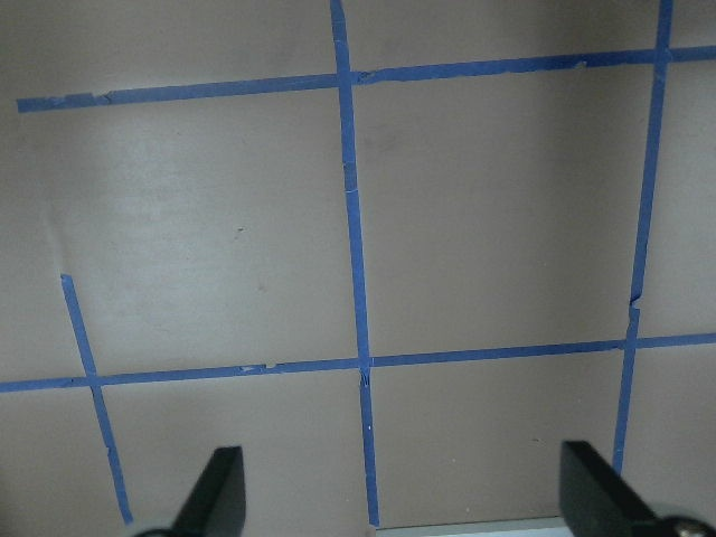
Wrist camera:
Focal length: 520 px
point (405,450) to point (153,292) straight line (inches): 10.7
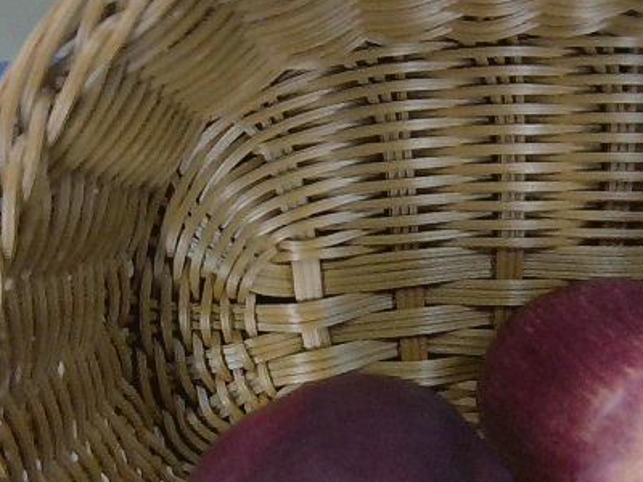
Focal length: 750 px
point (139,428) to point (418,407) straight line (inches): 4.2
